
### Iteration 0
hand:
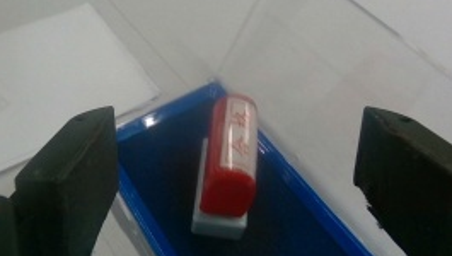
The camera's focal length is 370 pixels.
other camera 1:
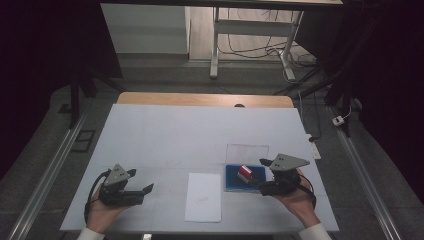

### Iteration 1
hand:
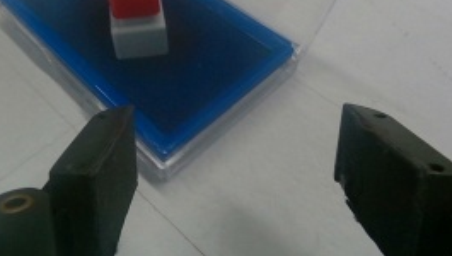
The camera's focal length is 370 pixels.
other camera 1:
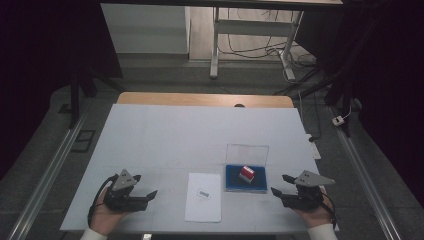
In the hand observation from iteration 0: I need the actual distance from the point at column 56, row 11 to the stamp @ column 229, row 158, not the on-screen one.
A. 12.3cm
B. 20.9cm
B.
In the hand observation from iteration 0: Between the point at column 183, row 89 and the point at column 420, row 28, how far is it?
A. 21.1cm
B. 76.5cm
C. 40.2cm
A.
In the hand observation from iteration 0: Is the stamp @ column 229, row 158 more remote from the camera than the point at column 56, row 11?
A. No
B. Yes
A.
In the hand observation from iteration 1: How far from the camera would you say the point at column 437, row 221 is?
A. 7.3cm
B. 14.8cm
A.
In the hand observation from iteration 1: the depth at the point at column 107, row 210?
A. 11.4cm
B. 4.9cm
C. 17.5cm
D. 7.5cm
D.
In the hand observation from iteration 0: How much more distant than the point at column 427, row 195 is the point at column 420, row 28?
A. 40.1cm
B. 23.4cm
B.
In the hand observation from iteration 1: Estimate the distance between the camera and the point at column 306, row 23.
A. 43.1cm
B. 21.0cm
B.
